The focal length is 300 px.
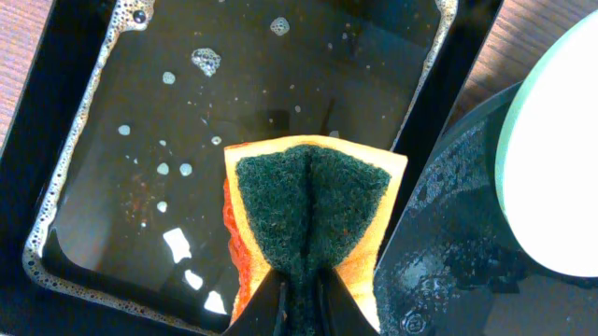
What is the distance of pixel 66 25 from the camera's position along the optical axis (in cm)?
13.5

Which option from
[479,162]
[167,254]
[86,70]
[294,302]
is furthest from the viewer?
[479,162]

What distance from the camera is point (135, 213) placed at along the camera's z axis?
177mm

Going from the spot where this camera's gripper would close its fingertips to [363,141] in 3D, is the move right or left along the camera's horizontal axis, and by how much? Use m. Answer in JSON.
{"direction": "right", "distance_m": 0.040}

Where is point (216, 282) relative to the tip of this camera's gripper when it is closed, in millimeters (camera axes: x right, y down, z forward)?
(-52, 37, 94)

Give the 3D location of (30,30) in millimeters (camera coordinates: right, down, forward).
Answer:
(-146, -75, 162)

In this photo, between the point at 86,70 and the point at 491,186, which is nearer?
the point at 86,70

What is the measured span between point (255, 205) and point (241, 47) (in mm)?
117

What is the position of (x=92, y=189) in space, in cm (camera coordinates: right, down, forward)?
(-11.8, 1.1, 17.1)

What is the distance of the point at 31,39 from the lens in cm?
16.3

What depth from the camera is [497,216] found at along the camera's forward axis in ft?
0.692

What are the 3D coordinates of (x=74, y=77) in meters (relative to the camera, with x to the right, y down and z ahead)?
(-0.114, -0.047, 0.151)

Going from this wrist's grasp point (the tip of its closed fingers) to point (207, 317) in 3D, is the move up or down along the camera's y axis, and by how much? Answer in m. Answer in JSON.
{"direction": "down", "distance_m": 0.060}

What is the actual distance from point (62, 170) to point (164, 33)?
0.310ft

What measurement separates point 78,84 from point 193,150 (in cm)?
6.6

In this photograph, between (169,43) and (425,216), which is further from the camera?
(425,216)

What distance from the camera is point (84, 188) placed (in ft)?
0.557

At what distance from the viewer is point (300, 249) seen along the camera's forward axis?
0.086 meters

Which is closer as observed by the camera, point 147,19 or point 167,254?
point 147,19

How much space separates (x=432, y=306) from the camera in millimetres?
214

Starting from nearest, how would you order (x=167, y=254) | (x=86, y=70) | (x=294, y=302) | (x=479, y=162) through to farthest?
(x=294, y=302)
(x=86, y=70)
(x=167, y=254)
(x=479, y=162)

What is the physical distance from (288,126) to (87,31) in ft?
0.368

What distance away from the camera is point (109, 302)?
178 mm

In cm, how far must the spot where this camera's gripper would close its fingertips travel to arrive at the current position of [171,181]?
11.4

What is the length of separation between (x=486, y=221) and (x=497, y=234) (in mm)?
14

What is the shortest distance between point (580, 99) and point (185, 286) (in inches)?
10.40

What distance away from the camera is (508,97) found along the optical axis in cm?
18.8
